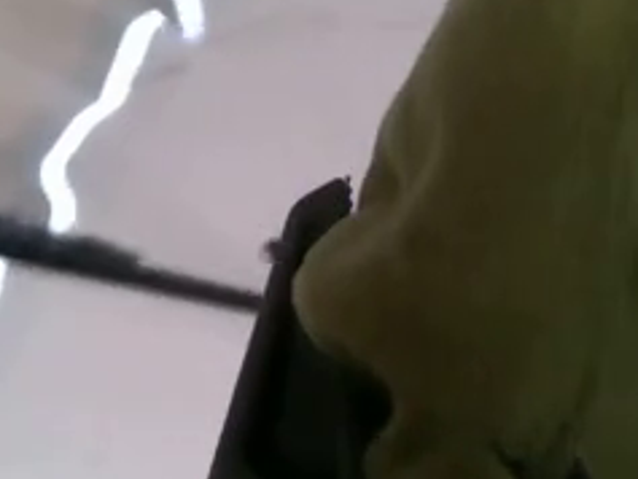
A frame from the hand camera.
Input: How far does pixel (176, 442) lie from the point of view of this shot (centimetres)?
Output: 128.5cm
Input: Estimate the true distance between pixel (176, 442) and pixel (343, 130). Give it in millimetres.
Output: 519mm
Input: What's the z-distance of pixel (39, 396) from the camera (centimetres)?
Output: 144.3cm
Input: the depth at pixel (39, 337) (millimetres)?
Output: 1466mm
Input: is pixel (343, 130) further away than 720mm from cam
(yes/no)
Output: yes
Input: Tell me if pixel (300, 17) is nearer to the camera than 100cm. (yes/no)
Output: no
